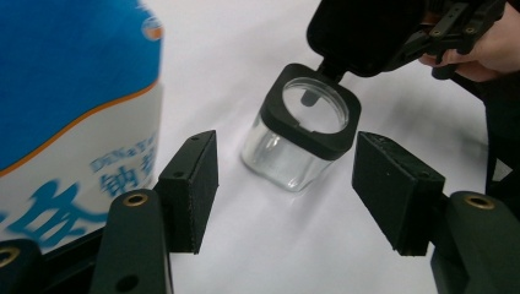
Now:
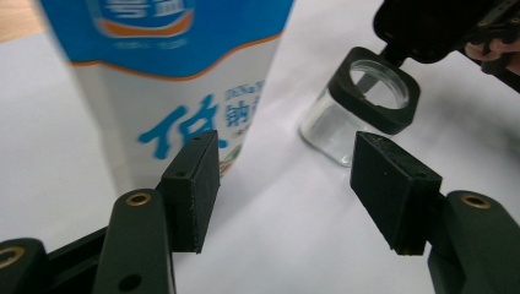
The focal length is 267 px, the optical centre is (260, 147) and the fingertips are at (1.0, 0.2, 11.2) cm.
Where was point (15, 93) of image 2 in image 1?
out of view
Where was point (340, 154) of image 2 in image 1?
[287, 178]
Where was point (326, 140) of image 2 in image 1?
[271, 163]
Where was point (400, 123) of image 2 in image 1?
[338, 149]
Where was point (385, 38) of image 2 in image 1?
[321, 52]
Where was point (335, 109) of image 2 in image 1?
[271, 136]
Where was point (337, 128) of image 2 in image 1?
[280, 151]
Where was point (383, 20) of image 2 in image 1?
[317, 33]
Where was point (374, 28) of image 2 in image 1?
[309, 42]
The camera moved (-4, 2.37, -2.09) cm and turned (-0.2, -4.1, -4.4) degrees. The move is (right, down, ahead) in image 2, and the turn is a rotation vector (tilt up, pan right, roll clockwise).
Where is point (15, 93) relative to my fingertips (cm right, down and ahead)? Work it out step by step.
Match in image 1: out of view, so can't triangulate
Depth by eye ≈ 21.9 cm
Right of the camera ≈ -20.3 cm
Down from the camera ≈ -4.4 cm
From the fingertips = (right, down, depth) - fingertips = (-20.3, -4.4, 21.9) - (1.0, 0.2, 11.2) = (-21.3, -4.6, 10.7) cm
Would closing now pinch that exact spot? no
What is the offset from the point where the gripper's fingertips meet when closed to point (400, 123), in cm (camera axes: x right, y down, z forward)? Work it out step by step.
Match in image 1: (338, 149)
Lens distortion: small
With the camera's turn undone = (338, 149) rotated by (0.2, 4.1, 4.4) degrees = (359, 155)
Shift in x = 359 - 400 = -41 px
Pixels from centre = 359 - 260 = 99 px
Depth = (focal length * move right - pixels from centre * move ahead) / shift = (267 * (-4) - 99 * (-2.09)) / (-41) = (-1068 - (-206.91)) / (-41) = -861.09 / (-41) = 21.0 cm
Right of the camera = (x - centre x) * depth / focal length = (400 - 260) * 21.0 / 267 = 11.0 cm
Down from the camera = (y - centre y) * depth / focal length = (123 - 147) * 21.0 / 267 = -1.9 cm
From the fingertips = (right, down, depth) - fingertips = (11.0, -1.9, 21.0) - (1.0, 0.2, 11.2) = (10.0, -2.1, 9.8) cm
Would closing now pinch that exact spot? no
